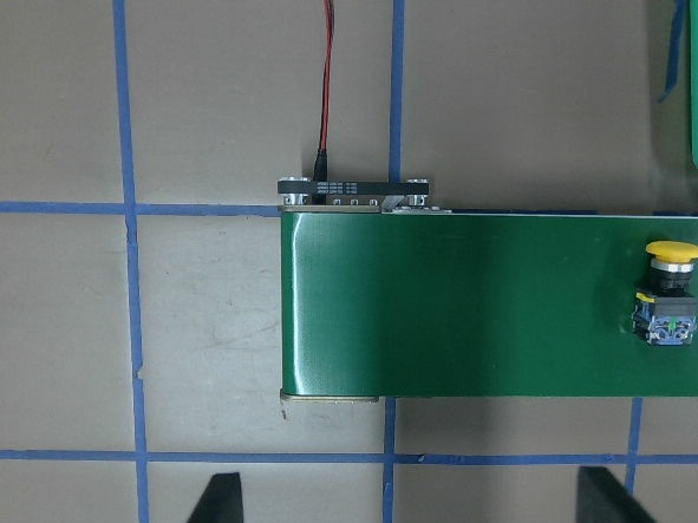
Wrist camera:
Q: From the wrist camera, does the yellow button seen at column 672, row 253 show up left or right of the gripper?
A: right
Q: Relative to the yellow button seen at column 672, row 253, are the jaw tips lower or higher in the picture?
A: lower
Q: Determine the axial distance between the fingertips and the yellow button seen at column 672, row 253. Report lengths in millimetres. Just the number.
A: 272
